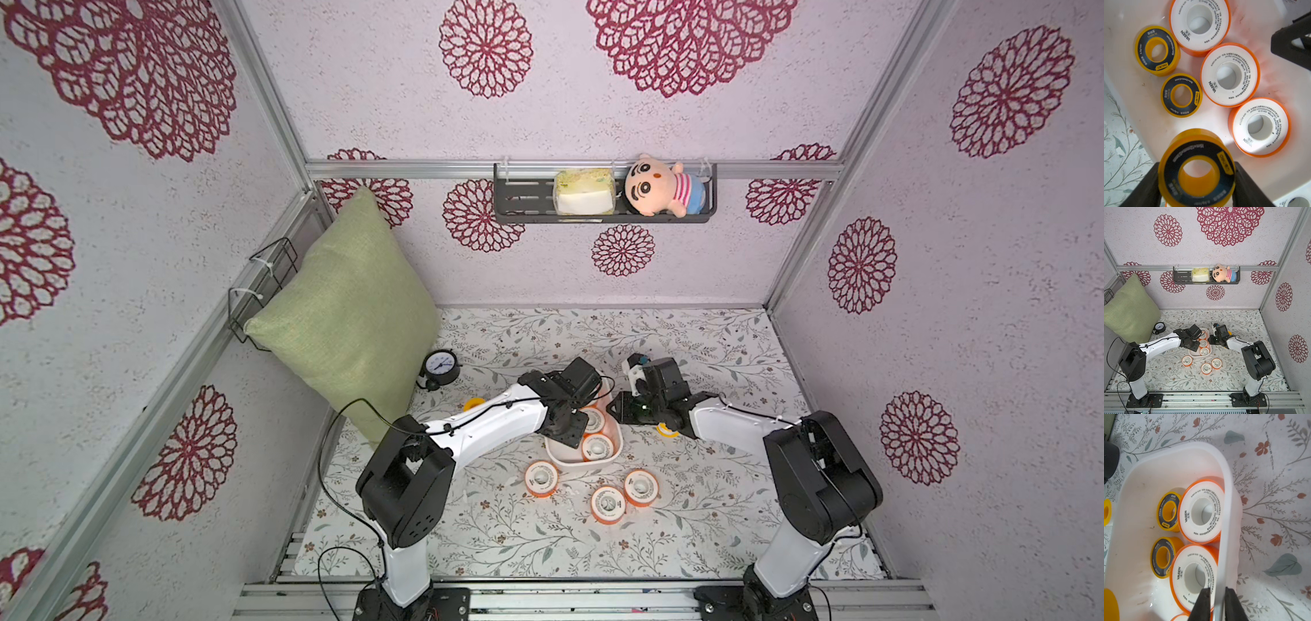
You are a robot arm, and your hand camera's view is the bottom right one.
How far apart are the jaw tips and the lone yellow spool at (x=1105, y=512)? Measure in centimeters.
32.3 cm
